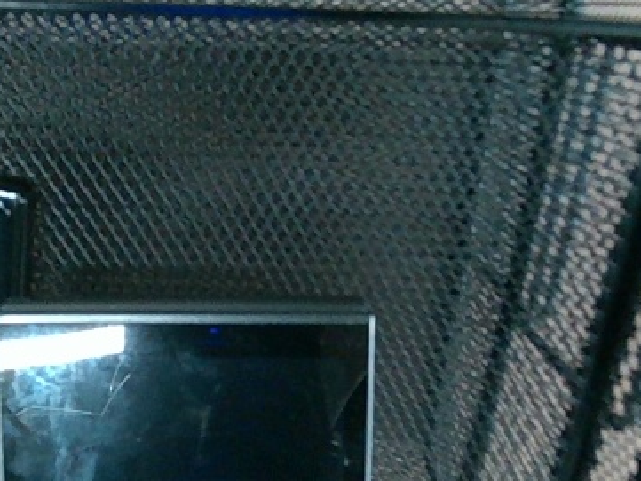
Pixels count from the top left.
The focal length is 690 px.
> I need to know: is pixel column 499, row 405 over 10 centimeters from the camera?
Yes.
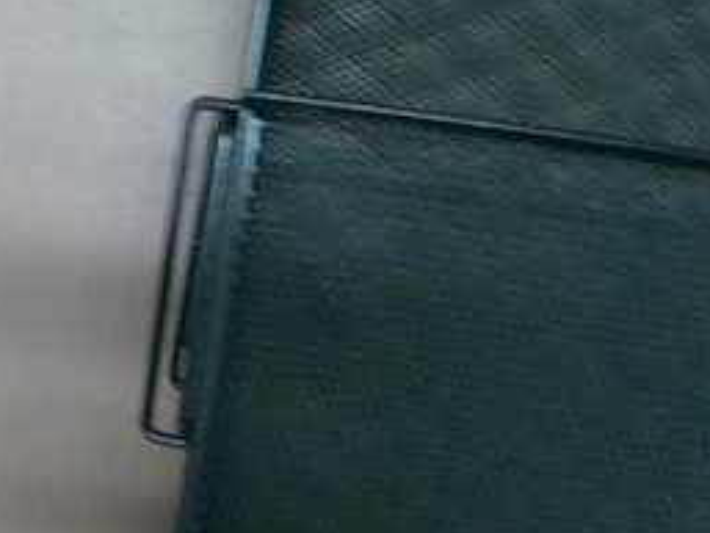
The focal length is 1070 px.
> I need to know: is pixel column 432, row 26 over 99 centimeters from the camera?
No.
